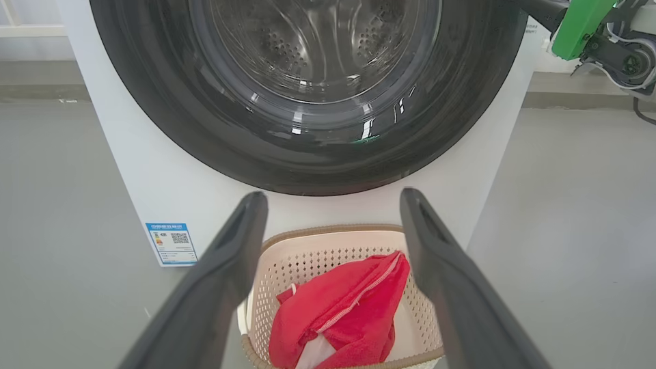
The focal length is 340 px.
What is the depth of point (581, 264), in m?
0.72
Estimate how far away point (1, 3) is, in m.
1.21
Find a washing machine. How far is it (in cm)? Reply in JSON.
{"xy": [297, 35], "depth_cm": 45.6}
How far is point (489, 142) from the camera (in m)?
0.52
